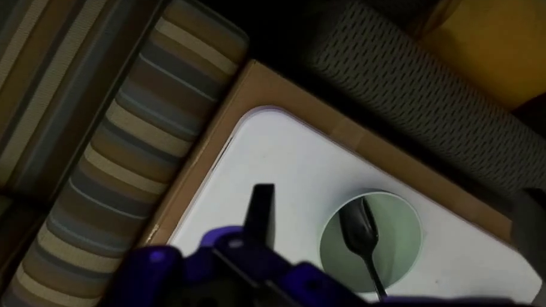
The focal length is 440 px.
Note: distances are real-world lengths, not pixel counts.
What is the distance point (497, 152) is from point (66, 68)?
0.755 metres

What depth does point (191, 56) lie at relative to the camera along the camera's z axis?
0.632m

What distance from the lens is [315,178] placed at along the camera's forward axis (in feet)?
2.090

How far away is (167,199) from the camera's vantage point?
2.211ft

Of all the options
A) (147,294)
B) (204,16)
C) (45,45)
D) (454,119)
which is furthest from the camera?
(45,45)

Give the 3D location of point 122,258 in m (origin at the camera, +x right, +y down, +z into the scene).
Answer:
(-0.228, 0.162, 0.703)

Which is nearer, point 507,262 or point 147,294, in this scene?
point 147,294

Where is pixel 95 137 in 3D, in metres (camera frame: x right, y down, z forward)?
(-0.254, -0.024, 0.665)

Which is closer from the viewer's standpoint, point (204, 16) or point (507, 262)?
point (204, 16)

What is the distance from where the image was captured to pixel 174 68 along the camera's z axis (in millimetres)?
633

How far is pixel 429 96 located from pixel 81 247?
0.575 metres

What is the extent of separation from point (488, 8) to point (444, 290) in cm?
48.0

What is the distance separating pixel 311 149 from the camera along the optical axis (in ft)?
2.058

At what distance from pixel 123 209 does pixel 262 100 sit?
25.9cm

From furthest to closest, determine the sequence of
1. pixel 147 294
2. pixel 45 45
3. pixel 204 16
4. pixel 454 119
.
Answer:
pixel 45 45, pixel 454 119, pixel 204 16, pixel 147 294

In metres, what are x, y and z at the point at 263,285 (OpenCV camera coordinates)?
(-0.002, 0.028, 0.094)

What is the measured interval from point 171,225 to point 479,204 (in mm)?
502

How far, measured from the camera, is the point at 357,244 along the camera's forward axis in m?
0.622

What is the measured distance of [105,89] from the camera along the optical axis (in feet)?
2.662

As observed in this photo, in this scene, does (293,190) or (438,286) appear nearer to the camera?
(293,190)

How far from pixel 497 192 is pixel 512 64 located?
9.28 inches

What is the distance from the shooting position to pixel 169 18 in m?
0.626

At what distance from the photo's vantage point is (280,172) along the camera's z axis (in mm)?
627
